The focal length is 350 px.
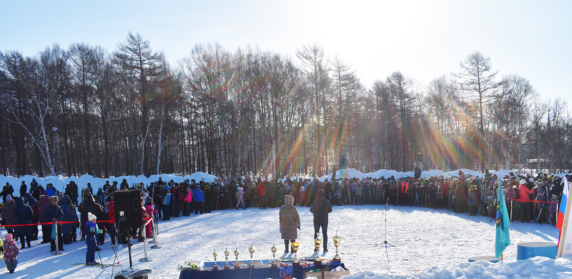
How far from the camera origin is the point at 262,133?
36.0 meters

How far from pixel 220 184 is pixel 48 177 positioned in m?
12.4

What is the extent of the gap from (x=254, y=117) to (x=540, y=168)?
1509 inches

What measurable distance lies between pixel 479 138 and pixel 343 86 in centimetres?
1695

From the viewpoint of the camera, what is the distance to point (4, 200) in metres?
15.8

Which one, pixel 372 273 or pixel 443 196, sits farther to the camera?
pixel 443 196

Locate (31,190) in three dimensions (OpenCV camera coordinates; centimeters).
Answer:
(-1339, 269, 1842)

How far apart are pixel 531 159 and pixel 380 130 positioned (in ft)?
99.0

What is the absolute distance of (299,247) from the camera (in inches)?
368

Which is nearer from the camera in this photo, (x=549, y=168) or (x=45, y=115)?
(x=45, y=115)

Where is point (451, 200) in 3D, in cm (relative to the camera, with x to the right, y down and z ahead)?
(767, 281, 1619)

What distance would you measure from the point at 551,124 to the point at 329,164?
29.6m

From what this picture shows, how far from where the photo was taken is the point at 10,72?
27375 mm

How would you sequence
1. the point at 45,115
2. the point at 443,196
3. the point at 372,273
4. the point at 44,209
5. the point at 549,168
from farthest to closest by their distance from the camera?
the point at 549,168 → the point at 45,115 → the point at 443,196 → the point at 44,209 → the point at 372,273

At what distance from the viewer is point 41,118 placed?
2703cm

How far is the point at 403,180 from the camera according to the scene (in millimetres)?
19328

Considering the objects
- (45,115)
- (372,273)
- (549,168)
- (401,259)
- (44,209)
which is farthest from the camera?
(549,168)

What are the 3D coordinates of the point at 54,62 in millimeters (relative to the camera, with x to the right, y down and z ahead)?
(-20342, -6809, 30766)

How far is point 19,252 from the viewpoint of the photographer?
9.80 metres

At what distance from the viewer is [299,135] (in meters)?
38.3

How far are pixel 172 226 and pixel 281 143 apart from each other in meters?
23.4

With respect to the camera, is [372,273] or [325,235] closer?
[372,273]

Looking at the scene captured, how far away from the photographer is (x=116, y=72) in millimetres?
30641
